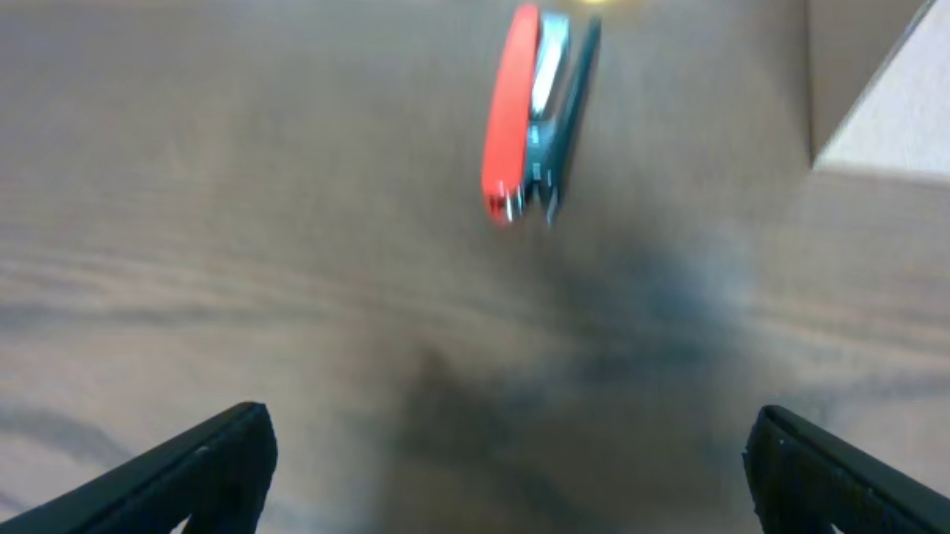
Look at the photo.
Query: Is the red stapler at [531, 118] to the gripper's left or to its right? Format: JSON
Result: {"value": "right"}
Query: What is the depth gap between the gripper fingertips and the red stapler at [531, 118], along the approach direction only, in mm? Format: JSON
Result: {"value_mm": 133}
